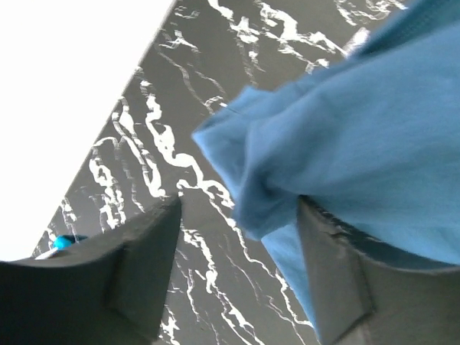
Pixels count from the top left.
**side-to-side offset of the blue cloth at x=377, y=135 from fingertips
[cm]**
Right by 6.2 cm

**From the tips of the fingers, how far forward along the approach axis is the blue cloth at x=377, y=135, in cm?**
Approx. 1.5 cm

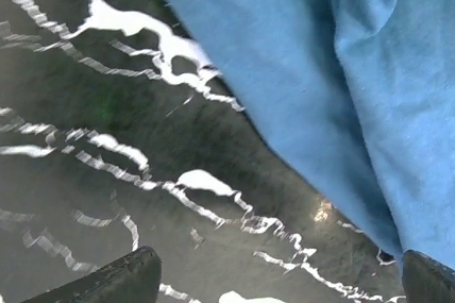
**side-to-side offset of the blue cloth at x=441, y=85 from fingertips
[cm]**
Right by 6.4 cm

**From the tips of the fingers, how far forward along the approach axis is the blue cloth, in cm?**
Approx. 6.5 cm

